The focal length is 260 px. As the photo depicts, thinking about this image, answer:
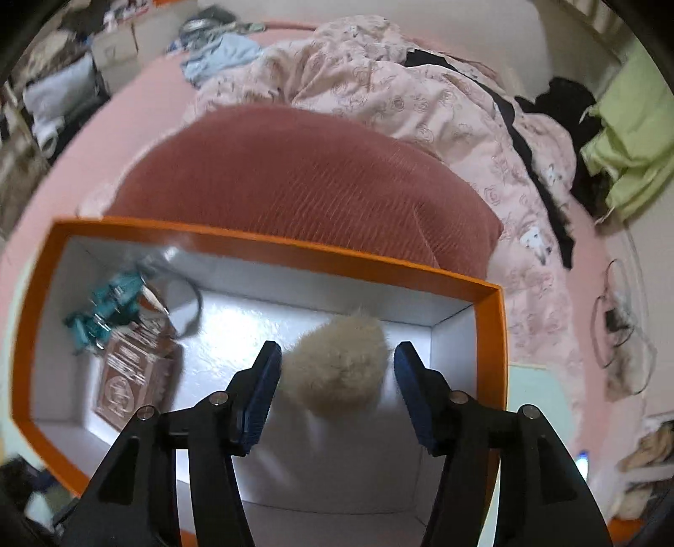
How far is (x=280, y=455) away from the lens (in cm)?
11.0

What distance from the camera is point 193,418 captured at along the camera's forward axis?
0.063 meters

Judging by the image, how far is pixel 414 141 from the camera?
0.294 m

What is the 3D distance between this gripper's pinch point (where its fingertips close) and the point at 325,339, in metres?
0.010

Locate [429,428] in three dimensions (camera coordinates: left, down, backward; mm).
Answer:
(-29, 45, -68)

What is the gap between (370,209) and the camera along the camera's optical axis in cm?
13.3

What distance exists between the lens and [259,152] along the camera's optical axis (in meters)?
0.135

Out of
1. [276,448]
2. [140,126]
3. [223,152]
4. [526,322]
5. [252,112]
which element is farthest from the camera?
[140,126]

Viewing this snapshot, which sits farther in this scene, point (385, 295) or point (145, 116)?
point (145, 116)

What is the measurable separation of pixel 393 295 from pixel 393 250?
27 millimetres

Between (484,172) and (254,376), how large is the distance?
1.176ft

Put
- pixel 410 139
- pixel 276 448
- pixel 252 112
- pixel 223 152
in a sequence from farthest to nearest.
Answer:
pixel 410 139
pixel 252 112
pixel 223 152
pixel 276 448

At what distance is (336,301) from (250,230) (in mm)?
55

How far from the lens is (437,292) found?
10.4 centimetres

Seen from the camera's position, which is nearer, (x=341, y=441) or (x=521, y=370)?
(x=341, y=441)

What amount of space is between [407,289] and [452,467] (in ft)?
0.236

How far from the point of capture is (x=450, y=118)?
280 millimetres

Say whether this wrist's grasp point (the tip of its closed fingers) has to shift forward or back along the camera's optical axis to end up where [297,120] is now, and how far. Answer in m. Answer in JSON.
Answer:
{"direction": "forward", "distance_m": 0.026}

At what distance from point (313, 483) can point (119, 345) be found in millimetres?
125

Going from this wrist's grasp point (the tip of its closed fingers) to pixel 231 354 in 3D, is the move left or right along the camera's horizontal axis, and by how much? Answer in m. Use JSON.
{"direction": "left", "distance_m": 0.056}

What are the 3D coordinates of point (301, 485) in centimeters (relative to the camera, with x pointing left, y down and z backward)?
(1.7, 10.7, -10.4)

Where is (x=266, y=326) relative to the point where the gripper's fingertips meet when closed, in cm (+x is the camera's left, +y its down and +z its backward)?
(3.7, -1.3, -0.3)

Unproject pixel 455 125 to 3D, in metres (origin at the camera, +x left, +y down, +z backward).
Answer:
(-0.165, -0.216, -0.282)

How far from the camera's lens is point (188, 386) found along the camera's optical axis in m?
0.116

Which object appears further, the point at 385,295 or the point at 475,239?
the point at 475,239

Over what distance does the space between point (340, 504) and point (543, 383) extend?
0.550ft

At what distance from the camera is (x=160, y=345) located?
4.37 inches
